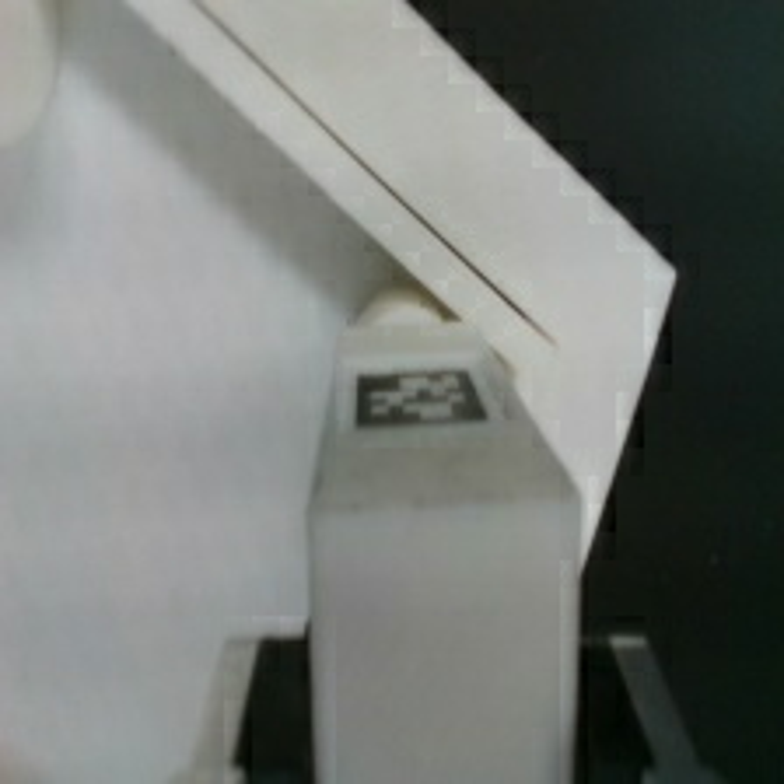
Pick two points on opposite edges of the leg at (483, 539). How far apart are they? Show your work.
Real size ≈ 3.1 cm
Edges: (313, 539), (579, 539)
Apparent size = 579 − 313 = 266 px
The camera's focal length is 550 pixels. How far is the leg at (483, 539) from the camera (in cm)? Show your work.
Depth = focal length × real size ÷ apparent size = 550 × 3.1 ÷ 266 = 6.4 cm
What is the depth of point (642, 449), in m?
0.157
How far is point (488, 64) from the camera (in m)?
0.145
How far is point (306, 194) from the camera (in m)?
0.144
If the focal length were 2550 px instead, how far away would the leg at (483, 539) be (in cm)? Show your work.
Depth = focal length × real size ÷ apparent size = 2550 × 3.1 ÷ 266 = 29.7 cm
